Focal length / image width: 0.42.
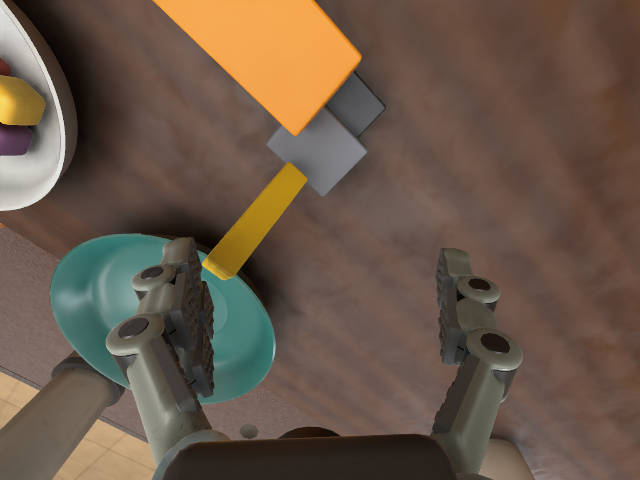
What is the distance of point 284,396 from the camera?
39.0 cm

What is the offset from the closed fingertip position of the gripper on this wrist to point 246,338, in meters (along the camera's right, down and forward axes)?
(-0.084, 0.098, 0.177)

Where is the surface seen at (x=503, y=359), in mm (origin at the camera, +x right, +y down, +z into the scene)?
(53, 35, 82)

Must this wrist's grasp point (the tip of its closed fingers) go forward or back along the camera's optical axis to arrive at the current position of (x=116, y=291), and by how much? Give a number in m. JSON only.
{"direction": "forward", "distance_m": 0.159}

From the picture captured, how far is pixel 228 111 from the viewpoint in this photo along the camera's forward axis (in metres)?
0.23

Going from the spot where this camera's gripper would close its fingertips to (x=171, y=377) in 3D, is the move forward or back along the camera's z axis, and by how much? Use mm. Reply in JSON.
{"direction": "back", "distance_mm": 77}

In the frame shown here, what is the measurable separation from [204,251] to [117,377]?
210mm

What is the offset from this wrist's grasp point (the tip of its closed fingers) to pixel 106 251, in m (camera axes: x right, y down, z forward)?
(-0.203, -0.004, 0.123)

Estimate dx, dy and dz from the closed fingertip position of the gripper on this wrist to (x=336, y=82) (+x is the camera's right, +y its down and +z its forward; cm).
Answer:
(0.9, -10.0, 0.7)

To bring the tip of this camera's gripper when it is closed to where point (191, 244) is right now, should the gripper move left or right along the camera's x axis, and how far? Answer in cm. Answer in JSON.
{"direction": "left", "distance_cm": 5.9}

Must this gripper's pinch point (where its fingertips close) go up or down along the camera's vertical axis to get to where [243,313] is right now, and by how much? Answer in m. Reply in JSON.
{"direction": "down", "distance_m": 0.066}

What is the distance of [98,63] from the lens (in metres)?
0.22

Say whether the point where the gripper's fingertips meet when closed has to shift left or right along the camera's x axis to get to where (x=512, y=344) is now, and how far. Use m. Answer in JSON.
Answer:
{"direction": "right", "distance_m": 0.059}

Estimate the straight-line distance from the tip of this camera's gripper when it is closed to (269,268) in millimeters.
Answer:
160

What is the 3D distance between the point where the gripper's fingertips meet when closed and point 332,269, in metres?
0.15

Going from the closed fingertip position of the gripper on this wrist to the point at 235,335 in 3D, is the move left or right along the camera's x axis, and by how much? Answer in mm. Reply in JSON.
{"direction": "left", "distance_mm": 98}

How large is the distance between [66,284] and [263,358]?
0.664 feet

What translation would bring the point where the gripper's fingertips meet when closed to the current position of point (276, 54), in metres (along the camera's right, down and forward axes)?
(-0.023, -0.112, 0.003)

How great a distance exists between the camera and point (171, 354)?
75mm
